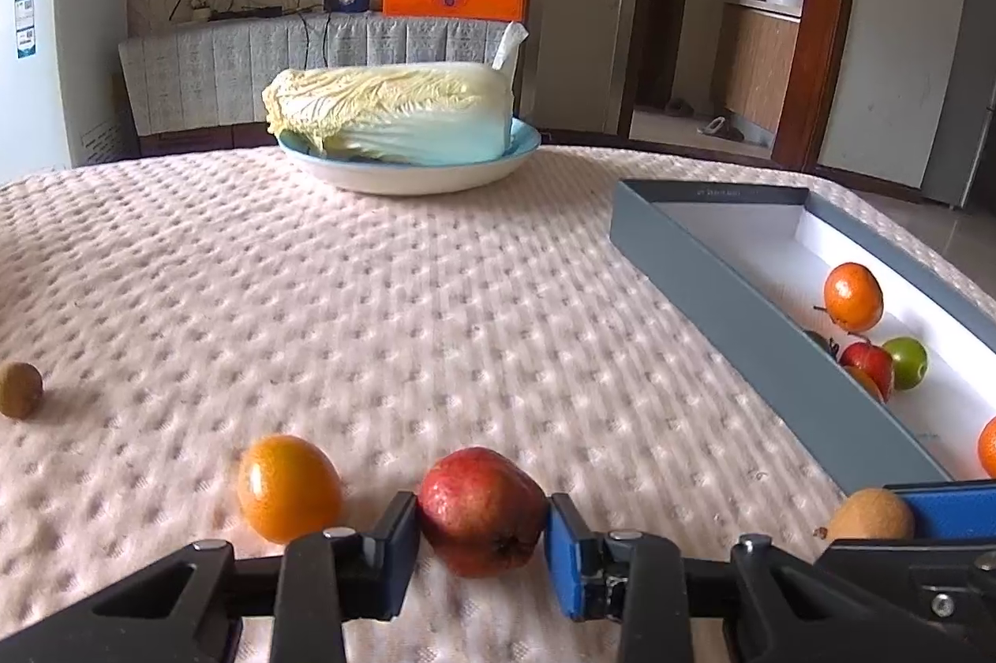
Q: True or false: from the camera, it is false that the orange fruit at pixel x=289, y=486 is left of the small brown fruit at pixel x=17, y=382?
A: True.
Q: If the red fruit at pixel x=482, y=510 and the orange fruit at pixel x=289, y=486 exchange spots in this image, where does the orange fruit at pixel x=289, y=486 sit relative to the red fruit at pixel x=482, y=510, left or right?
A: Right.
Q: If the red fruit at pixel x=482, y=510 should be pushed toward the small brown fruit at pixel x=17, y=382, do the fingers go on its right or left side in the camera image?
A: Right.
